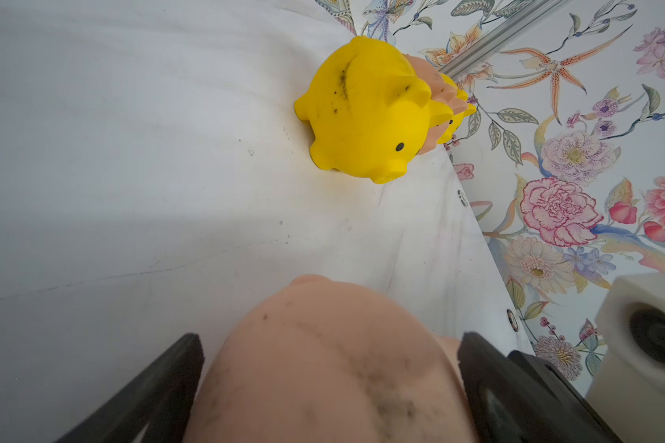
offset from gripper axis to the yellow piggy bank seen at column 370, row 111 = Right by 1.1 inches / up by 2.1 inches.
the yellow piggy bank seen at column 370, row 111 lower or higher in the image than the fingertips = Higher.
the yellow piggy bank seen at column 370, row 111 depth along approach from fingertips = 5.4 inches.
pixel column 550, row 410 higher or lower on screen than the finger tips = Lower.
